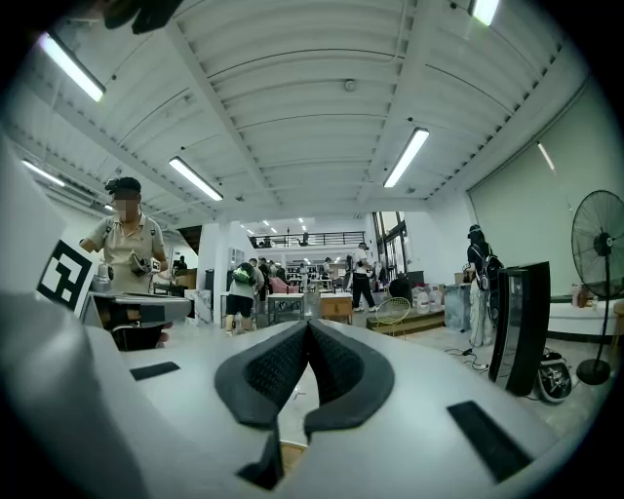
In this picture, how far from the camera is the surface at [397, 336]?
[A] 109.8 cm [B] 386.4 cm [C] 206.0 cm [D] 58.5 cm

C

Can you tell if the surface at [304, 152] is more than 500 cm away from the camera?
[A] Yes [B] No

B

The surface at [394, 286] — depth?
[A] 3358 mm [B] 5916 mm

A

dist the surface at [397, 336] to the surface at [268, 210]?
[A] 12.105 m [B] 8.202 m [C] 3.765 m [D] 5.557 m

C

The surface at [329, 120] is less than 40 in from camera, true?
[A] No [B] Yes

A

